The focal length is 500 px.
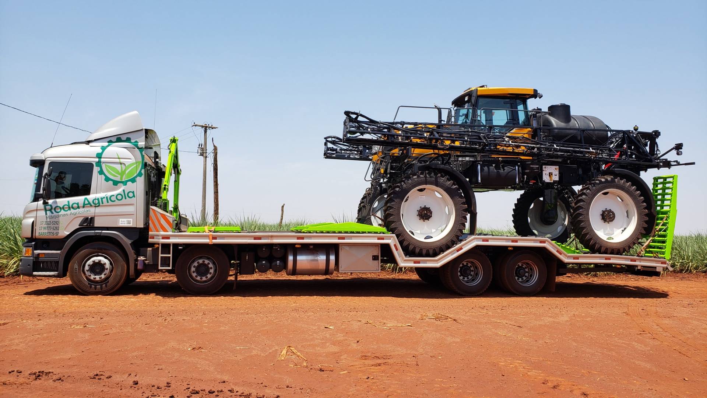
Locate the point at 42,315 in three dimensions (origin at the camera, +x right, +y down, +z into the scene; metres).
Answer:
(-5.08, 1.90, 8.22)

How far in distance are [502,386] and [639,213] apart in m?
8.24

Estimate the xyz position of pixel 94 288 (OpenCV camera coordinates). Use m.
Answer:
(-5.18, 1.79, 10.06)

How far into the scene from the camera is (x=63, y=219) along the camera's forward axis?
10031 millimetres

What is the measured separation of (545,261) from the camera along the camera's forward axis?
11500 mm

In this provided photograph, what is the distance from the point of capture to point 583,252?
1158 cm

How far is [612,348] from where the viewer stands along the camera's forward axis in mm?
7023

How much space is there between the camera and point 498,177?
38.2 feet

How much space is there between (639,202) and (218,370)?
1030 cm

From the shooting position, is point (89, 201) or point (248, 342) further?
point (89, 201)

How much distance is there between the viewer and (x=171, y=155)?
438 inches

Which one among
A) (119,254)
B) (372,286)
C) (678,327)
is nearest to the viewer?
(678,327)

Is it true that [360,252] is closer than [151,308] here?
No

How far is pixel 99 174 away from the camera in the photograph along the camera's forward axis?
1020 cm

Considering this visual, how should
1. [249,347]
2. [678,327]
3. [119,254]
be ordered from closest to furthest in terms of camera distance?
[249,347]
[678,327]
[119,254]

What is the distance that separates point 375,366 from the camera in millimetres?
5852

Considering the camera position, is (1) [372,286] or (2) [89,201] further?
(1) [372,286]

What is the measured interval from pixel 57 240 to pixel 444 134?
327 inches

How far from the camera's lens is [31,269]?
9.85 m

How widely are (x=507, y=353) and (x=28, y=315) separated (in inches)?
297

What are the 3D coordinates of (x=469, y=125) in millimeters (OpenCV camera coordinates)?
(2554, -1607, 11070)

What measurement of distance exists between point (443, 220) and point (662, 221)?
5301mm

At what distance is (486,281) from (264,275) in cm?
662
